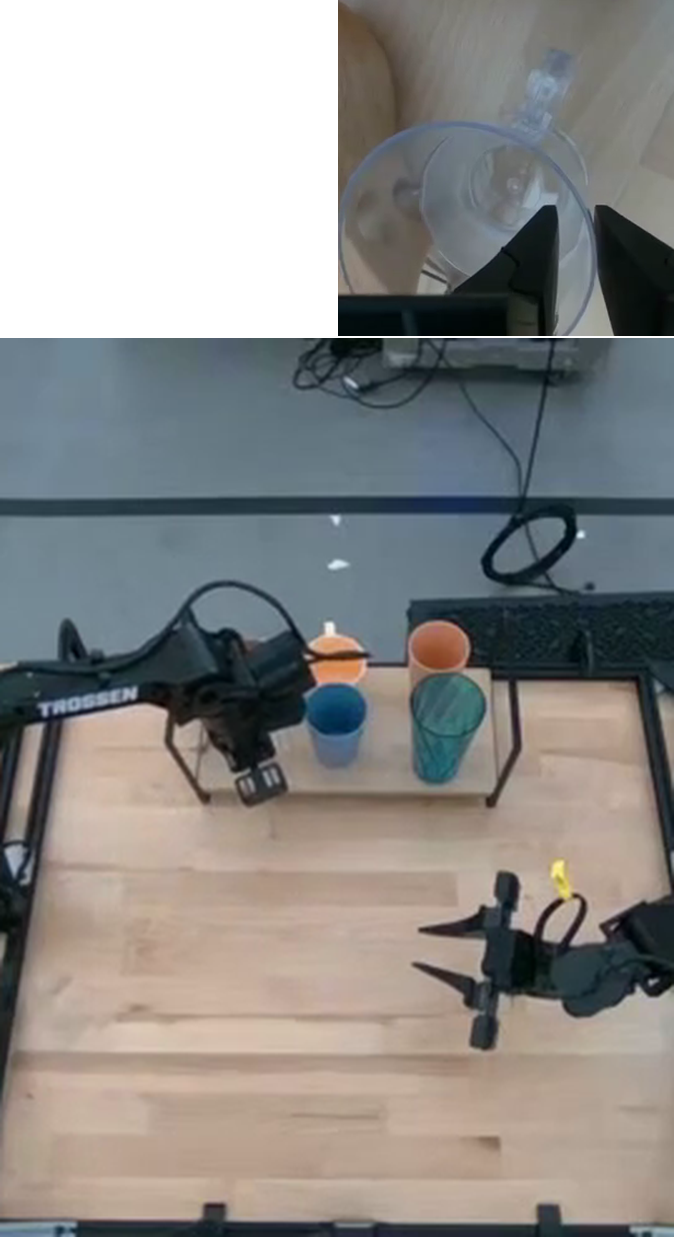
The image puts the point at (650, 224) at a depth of 20.4cm.
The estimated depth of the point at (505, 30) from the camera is 15.8cm.
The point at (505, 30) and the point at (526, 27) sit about 1.0cm from each other.
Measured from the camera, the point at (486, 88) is 16.5cm away.
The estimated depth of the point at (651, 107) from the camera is 15.1cm.
